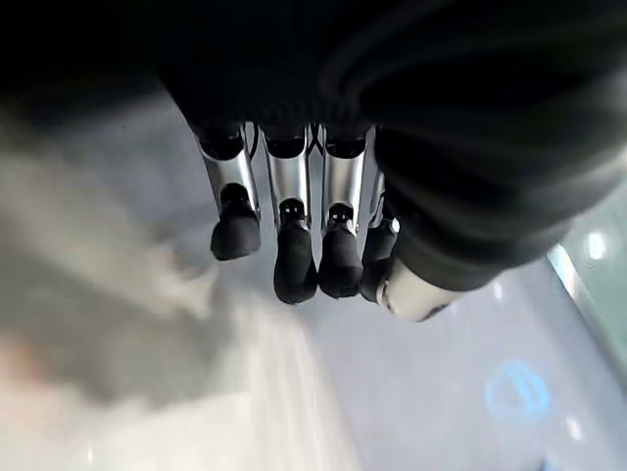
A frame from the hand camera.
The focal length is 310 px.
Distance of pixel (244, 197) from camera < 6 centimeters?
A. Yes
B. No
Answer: B
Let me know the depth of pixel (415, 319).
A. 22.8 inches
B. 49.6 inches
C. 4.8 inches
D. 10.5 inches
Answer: C
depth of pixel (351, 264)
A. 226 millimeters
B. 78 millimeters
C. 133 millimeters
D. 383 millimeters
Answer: C
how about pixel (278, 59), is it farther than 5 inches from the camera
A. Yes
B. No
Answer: B
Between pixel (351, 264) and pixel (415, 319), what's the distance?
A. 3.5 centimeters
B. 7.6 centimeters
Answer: A
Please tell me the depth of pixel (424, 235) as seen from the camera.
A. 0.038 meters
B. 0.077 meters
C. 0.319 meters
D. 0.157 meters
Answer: B
